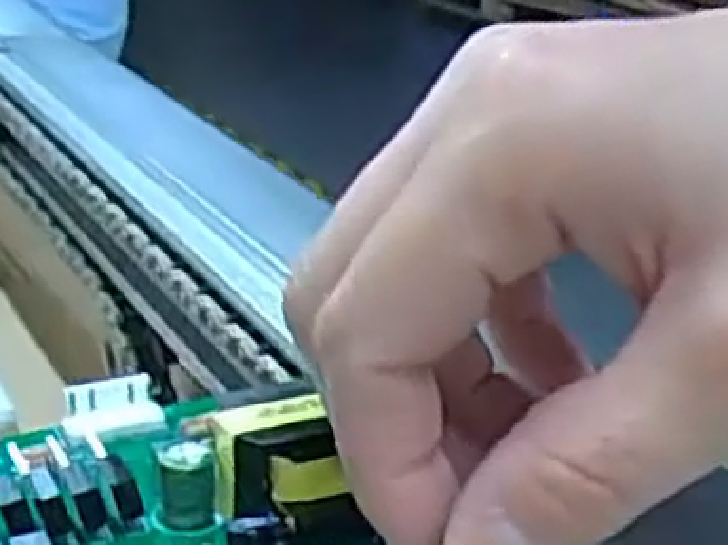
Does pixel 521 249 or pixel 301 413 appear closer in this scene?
pixel 521 249

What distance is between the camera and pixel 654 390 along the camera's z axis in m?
0.168

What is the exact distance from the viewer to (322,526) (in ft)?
0.703

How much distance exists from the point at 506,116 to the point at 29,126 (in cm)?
33.1

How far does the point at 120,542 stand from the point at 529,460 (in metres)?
0.078

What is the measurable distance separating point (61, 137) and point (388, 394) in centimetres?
28.4

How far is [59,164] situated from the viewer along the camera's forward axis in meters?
0.426

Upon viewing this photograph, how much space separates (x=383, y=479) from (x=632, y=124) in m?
0.063

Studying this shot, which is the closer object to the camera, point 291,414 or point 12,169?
point 291,414

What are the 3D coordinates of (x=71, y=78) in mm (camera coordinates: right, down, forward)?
(-112, -74, 475)

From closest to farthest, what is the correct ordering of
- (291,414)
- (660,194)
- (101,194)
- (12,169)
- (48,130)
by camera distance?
(660,194) → (291,414) → (101,194) → (48,130) → (12,169)

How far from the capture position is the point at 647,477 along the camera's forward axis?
17.2 centimetres

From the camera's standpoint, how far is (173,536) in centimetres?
21.7

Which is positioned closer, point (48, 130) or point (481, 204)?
point (481, 204)

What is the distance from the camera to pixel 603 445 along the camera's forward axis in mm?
171

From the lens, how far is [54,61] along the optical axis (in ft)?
1.604

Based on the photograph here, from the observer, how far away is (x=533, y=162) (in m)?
0.165

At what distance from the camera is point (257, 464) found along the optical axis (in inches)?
8.29

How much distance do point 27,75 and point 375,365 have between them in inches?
13.69

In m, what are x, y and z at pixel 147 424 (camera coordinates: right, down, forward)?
(-0.044, 0.031, 0.249)

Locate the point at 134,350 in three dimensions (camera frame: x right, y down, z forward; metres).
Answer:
(-0.071, 0.024, 0.383)

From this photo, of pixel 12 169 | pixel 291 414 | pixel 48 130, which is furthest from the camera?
pixel 12 169

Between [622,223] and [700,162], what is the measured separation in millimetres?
13
